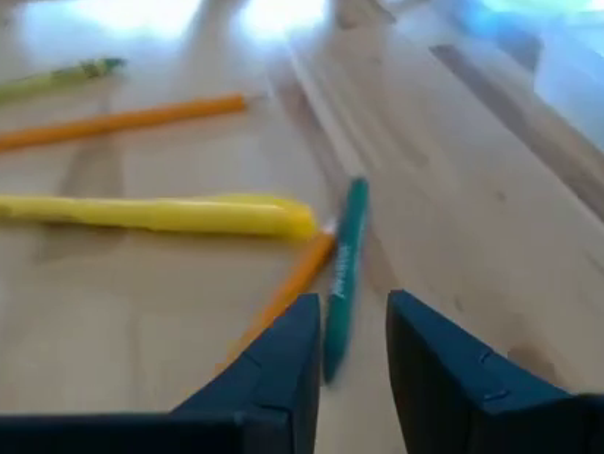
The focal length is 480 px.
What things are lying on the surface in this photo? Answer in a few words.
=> Green crayons, orange pencils, a yellow highlighter
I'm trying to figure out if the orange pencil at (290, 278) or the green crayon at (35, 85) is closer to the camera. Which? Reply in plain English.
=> Going with the orange pencil.
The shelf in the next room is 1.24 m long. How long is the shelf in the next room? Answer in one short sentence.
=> The shelf in the next room is 1.24 m long.
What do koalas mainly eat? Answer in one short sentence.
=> Koalas mainly eat eucalyptus leaves.
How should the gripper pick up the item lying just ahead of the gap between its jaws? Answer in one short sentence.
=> Close the jaws gently around its middle so it doesn't snap.
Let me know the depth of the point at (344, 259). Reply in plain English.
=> 0.165 metres from the camera.
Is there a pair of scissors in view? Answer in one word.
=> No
